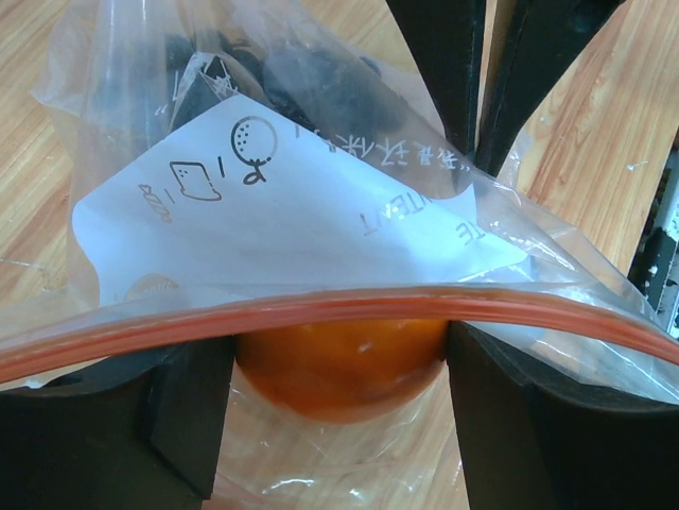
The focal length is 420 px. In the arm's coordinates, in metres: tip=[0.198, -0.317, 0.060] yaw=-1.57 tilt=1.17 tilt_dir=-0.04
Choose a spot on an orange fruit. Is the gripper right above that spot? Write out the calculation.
Orange fruit: at (352, 371)
Going straight down, the gripper lands at: (343, 310)
Error right in the picture: about 0.000 m
Error up in the picture: about -0.022 m
Picture right, in the arm's axes = (cos(yaw), sin(yaw)) = (cos(-1.57), sin(-1.57)) = (0.001, -1.000)
Picture up, in the arm's axes = (-sin(yaw), cos(yaw)) = (1.000, 0.001)
Move = error right * picture right + error up * picture up = 0.000 * (0.001, -1.000) + (-0.022) * (1.000, 0.001) = (-0.022, 0.000) m
Goal = tip + move = (0.198, -0.317) + (-0.022, 0.000) = (0.176, -0.317) m
Distance to move = sqrt((-0.022)^2 + 0.000^2) = 0.022 m
Lined up (within 0.02 m)? 0.022 >= 0.02, so no
